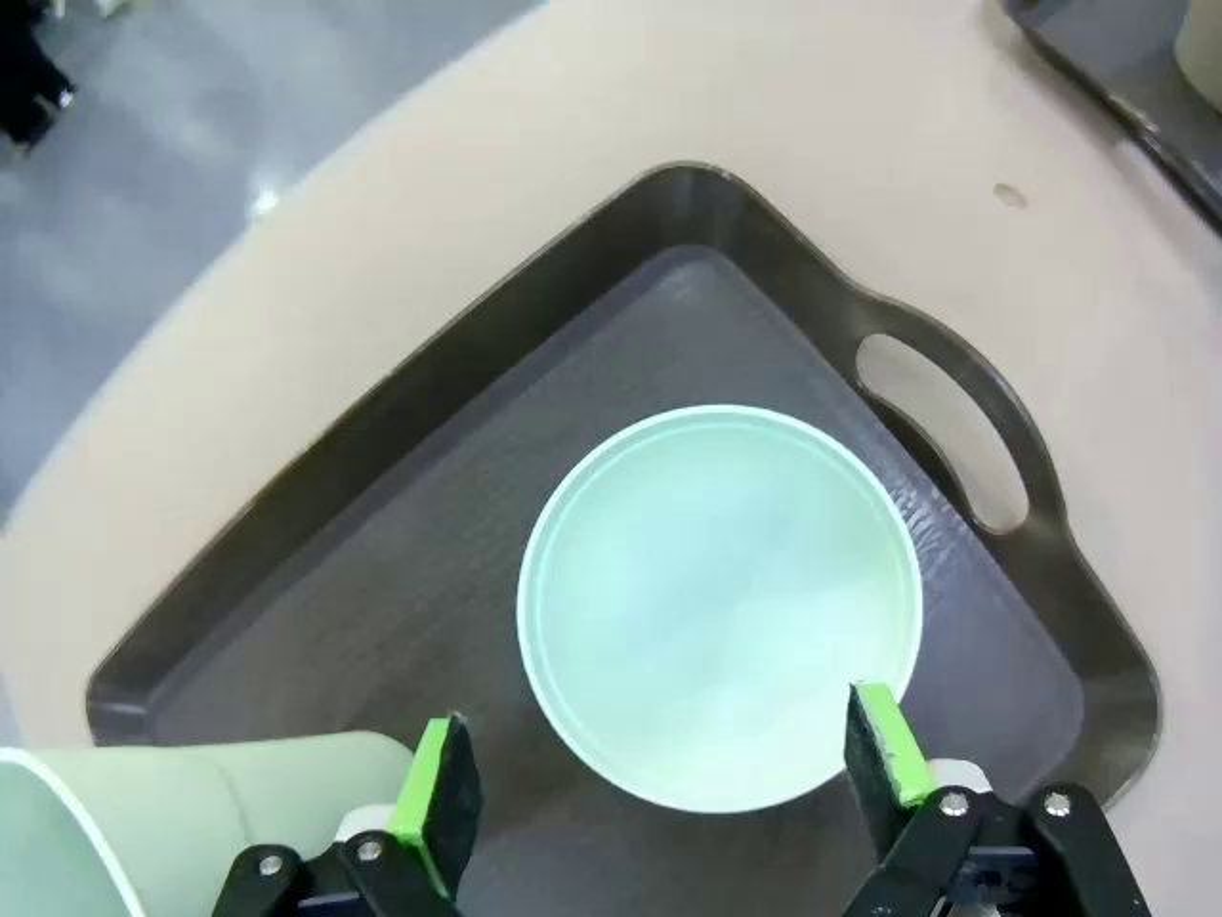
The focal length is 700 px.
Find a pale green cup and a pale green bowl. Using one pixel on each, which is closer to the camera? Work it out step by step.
Pale green cup: at (210, 820), depth ≈ 12.6 cm
Pale green bowl: at (716, 604), depth ≈ 22.5 cm
Compare the depths: 12.6 < 22.5
Closer to the camera: pale green cup
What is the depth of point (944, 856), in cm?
7.5
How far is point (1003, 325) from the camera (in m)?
0.239
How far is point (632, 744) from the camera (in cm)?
19.1
